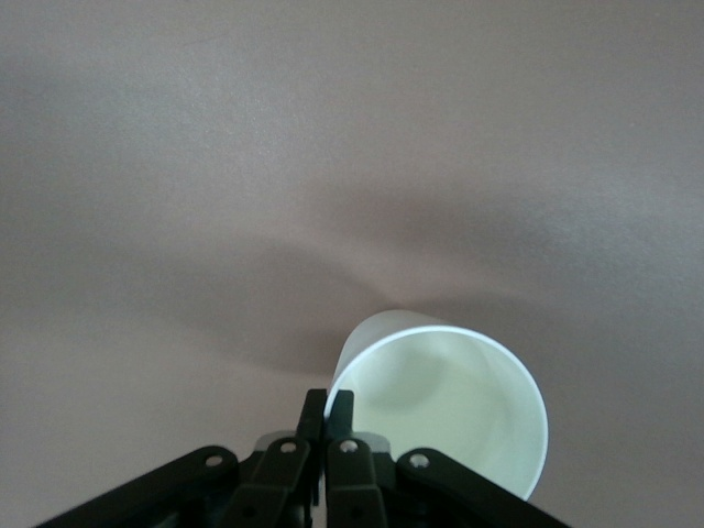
(1) Quick one: depth of the cup wall seen at x=440, y=385?
Solution: 23.0 centimeters
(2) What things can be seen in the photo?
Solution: A white cup, a black gripper with screws and a plain greyish surface.
(3) What's the straight distance from the cup wall seen at x=440, y=385 over to the spot at x=594, y=245?
Solution: 11.6 centimeters
(4) For the spot at x=149, y=396 and the spot at x=630, y=36, how much farther from the camera is the first?
Solution: 4.8 centimeters
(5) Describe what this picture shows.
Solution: A black gripper is at the rim of an empty-looking white cup on a plain greyish surface with soft shadows.
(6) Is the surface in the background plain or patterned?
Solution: Plain, with soft shadows
